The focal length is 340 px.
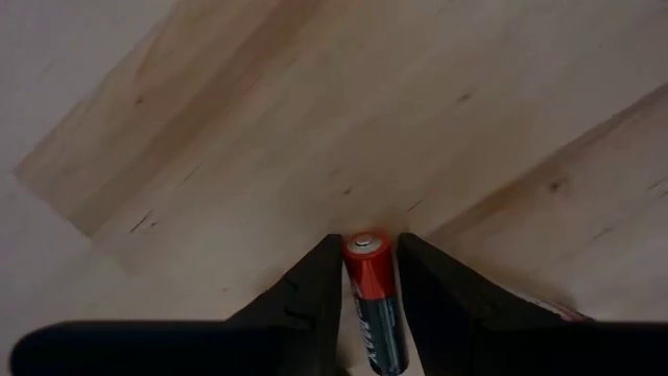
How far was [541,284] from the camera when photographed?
106 millimetres

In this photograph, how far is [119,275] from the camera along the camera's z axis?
10.7 cm

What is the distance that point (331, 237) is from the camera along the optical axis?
3.87 inches

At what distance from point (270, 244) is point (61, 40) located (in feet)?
0.24

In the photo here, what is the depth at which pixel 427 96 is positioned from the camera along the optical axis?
84mm

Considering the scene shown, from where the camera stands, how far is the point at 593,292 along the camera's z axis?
10.7 cm

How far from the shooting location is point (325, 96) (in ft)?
0.28

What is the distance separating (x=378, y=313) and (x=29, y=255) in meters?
0.11

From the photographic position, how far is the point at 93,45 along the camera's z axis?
0.08 m

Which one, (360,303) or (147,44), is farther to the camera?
(360,303)

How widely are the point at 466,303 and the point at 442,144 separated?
4.2 centimetres

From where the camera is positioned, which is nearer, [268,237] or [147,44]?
[147,44]

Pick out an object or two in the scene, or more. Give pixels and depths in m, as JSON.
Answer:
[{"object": "battery", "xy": [374, 303], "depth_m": 0.099}]

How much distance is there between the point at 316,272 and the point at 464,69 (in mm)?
60

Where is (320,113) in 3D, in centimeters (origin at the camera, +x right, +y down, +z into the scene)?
(-0.4, -2.0, 8.6)

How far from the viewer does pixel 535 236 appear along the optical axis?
99mm

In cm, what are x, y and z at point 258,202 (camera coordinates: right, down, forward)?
(-2.2, 0.3, 9.6)

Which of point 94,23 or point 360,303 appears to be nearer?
point 94,23
